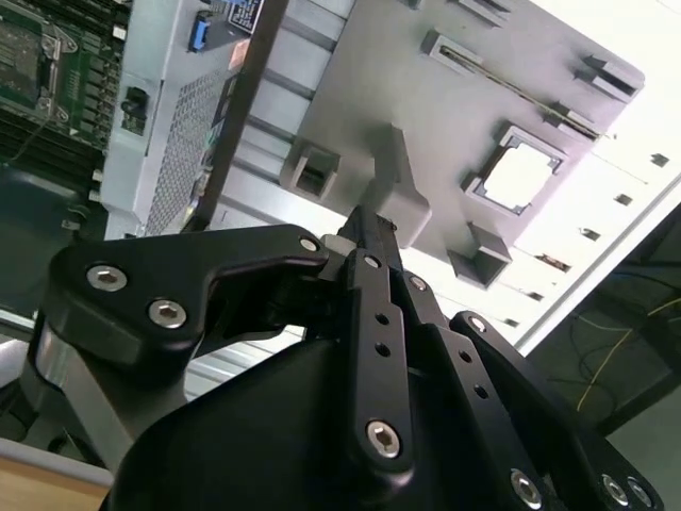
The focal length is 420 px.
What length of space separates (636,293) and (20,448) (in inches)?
69.24

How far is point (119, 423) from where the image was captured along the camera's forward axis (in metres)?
0.062

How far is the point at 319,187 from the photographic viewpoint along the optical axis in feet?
1.103

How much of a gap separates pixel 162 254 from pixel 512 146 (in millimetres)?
310

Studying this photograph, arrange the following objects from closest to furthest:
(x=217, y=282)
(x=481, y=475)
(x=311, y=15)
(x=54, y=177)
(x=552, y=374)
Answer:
(x=481, y=475), (x=217, y=282), (x=311, y=15), (x=54, y=177), (x=552, y=374)

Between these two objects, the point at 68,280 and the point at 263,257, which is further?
the point at 263,257

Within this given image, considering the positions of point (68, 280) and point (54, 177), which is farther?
point (54, 177)

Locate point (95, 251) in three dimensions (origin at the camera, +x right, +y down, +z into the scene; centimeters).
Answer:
(-4.4, 0.0, 7.5)

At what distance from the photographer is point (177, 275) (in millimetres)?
80

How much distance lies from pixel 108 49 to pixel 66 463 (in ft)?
3.254

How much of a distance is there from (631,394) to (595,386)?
161 millimetres

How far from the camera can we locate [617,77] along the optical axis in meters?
0.289

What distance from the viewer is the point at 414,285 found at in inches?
4.97

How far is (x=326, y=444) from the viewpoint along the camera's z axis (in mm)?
67

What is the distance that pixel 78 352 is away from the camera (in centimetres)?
6.8

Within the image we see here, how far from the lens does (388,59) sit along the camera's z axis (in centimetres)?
31.2

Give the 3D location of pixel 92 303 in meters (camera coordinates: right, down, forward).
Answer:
(-0.039, 0.008, 0.065)
